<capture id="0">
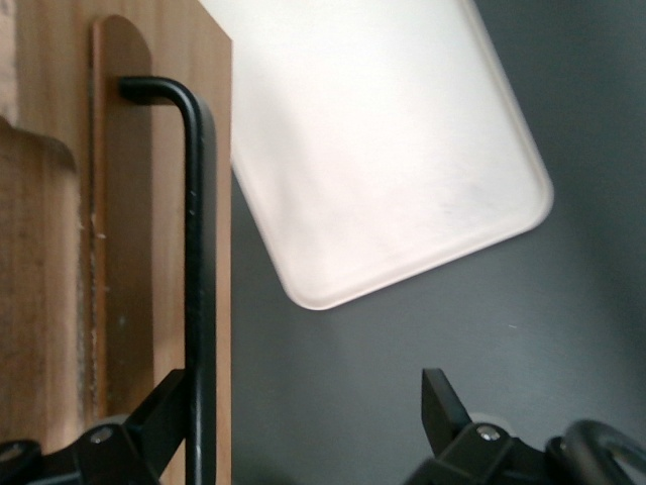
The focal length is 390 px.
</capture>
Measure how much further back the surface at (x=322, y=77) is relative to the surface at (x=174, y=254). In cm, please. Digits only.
21.9
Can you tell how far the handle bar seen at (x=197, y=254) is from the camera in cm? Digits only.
13.2
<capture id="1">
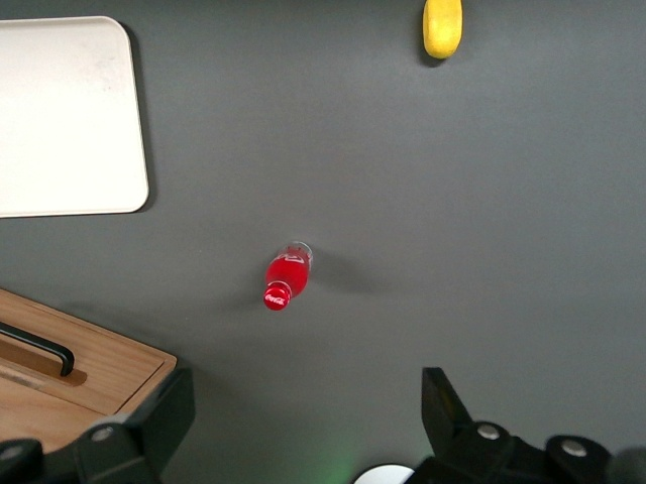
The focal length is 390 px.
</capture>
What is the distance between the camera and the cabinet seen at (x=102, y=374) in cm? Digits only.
52.7
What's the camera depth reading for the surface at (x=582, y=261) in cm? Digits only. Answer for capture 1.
59.9
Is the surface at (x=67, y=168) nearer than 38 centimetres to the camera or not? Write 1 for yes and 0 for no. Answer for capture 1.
0
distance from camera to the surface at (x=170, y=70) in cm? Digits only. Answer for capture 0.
16.7
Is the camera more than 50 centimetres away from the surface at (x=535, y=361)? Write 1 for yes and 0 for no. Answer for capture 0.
0
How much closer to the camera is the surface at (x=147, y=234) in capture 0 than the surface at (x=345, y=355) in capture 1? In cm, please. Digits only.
47.3
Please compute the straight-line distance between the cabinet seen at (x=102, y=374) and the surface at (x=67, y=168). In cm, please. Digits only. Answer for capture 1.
30.7
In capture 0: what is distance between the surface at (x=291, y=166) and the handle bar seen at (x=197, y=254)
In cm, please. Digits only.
28.4
